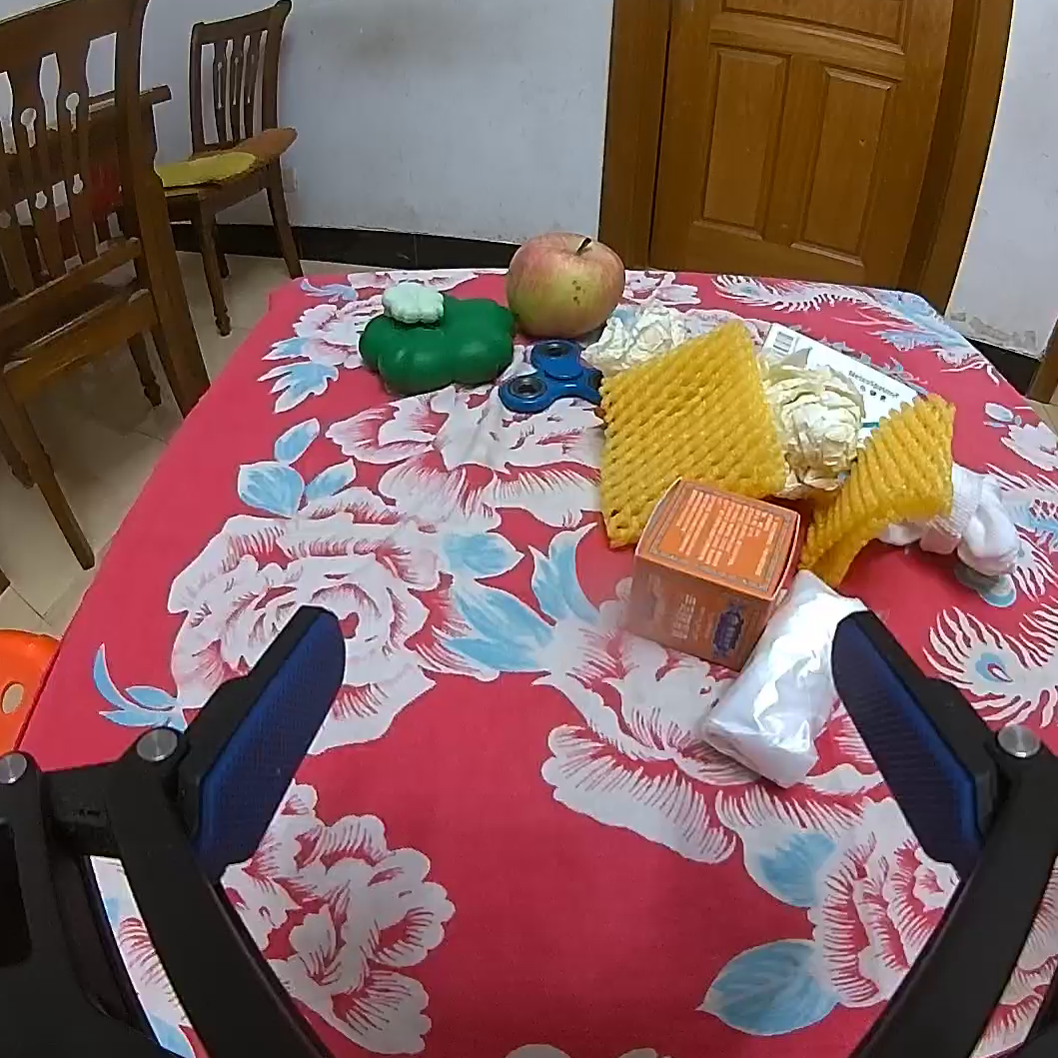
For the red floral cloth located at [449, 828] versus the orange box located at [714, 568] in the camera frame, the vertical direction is down.
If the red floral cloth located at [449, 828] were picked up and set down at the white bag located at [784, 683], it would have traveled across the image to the right.
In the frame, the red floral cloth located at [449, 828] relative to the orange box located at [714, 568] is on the left.
